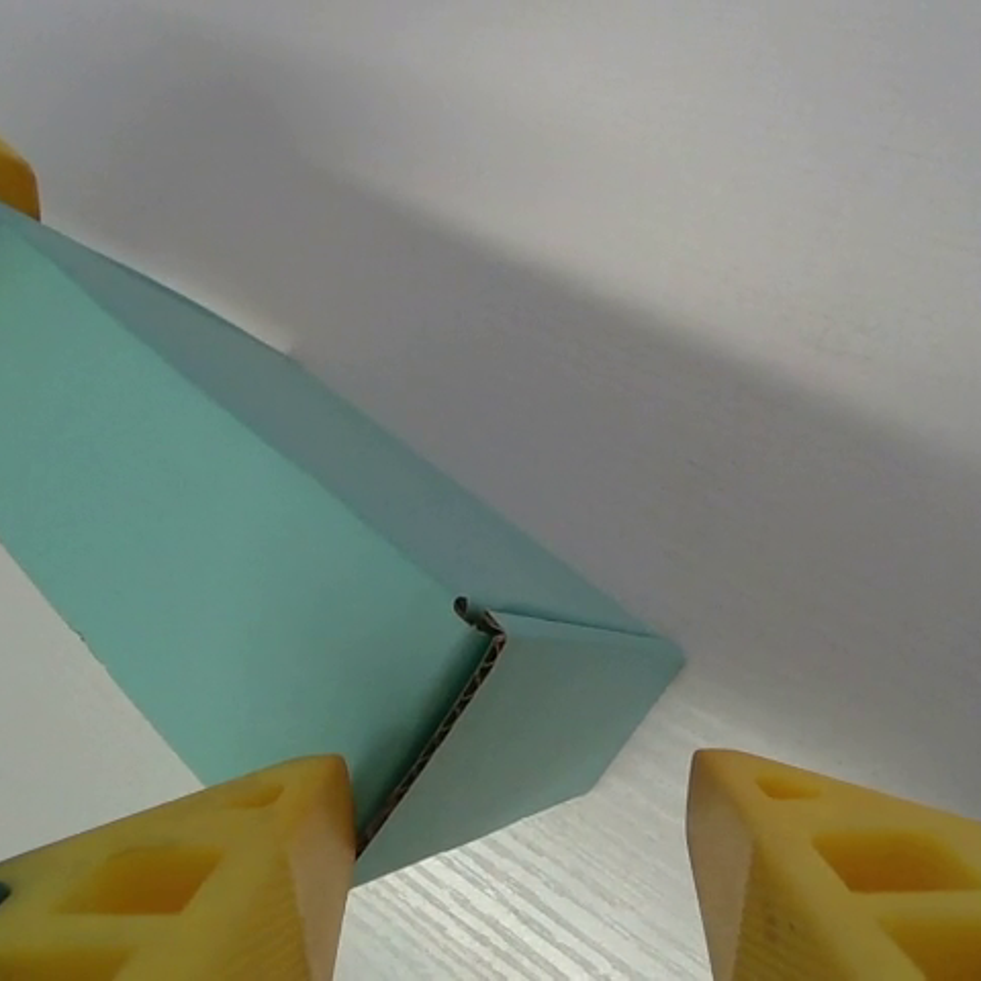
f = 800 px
What is the separation between the fingertips and the paper box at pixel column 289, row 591? 38 mm
